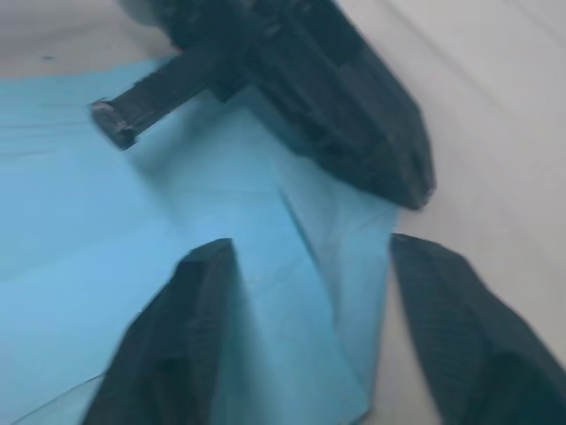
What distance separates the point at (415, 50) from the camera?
approx. 16.2 cm
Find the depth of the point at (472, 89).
approx. 15.1 cm
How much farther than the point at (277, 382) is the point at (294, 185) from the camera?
approx. 3.3 cm
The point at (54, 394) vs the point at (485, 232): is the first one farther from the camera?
no
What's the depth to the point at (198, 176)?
approx. 10.6 cm
